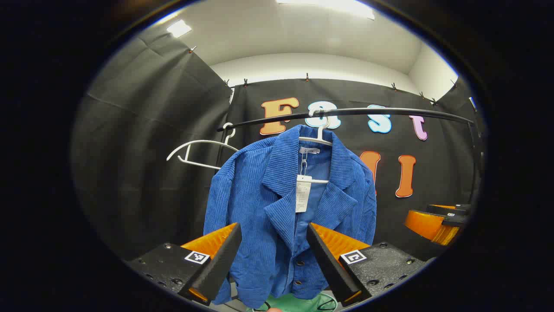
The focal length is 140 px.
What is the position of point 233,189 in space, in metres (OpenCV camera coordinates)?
(-0.078, 0.064, 0.237)

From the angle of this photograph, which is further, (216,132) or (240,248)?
(216,132)

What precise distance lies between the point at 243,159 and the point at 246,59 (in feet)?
7.509

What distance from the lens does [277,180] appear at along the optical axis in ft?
0.798

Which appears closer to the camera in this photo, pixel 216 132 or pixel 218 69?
pixel 216 132

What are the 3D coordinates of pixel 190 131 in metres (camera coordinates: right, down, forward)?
(-0.504, -0.182, 0.692)

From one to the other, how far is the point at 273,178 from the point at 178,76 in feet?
2.695

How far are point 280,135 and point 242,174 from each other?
11.3 centimetres

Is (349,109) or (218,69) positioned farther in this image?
(218,69)

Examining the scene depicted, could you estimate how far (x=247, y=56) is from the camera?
5.375 feet

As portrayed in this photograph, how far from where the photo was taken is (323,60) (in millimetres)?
1477

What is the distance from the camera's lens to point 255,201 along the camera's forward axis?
0.781 ft

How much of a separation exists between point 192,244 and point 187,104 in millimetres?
834

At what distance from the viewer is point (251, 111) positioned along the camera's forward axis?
0.947 meters

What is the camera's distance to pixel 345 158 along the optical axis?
0.907 ft

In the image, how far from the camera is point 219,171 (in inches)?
9.42

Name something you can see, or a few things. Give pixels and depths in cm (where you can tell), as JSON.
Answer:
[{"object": "blue corduroy jacket", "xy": [277, 208], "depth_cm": 23.1}, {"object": "empty white hanger", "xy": [194, 151]}, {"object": "black rail", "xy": [346, 112], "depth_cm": 27.2}]

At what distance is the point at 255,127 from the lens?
0.909 meters
